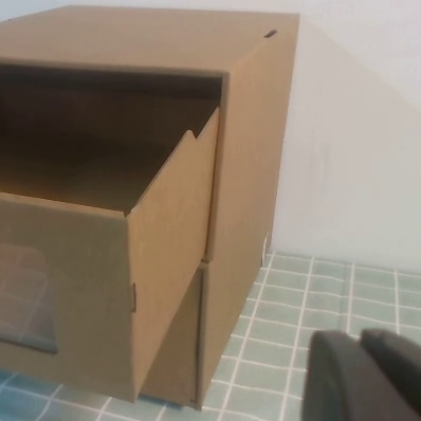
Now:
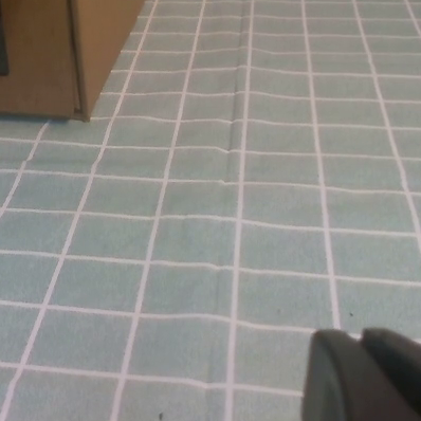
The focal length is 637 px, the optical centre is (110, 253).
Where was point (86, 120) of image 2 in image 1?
[198, 408]
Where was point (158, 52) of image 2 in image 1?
[263, 342]
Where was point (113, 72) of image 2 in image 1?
[223, 357]
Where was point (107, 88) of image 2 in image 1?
[217, 375]
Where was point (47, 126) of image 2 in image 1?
[164, 410]
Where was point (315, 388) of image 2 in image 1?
on the gripper
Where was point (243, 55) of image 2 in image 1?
hidden
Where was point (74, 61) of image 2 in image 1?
[196, 367]
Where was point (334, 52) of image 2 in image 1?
out of view
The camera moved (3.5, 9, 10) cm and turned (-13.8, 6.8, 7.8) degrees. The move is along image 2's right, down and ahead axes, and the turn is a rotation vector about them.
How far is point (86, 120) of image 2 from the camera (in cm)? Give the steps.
In image 1: (198, 408)
Lens distortion: small
Corrected for the turn = (198, 408) rotated by (13.8, -6.8, -7.8) degrees = (130, 243)
Shift in y = 243 - 120 = 123 px
Pixels from centre = 243 - 253 = -10 px
Depth = (focal length * move down - pixels from centre * move ahead) / shift = (637 * 9 - (-10) * 10) / 123 = (5733 - (-100)) / 123 = 5833 / 123 = 47.4 cm
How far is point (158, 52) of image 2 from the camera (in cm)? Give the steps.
In image 1: (263, 342)
Lens distortion: small
Corrected for the turn = (263, 342) rotated by (13.8, -6.8, -7.8) degrees = (185, 172)
Shift in y = 172 - 52 = 120 px
Pixels from centre = 172 - 253 = -81 px
Depth = (focal length * move down - pixels from centre * move ahead) / shift = (637 * 9 - (-81) * 10) / 120 = (5733 - (-810)) / 120 = 6543 / 120 = 54.5 cm
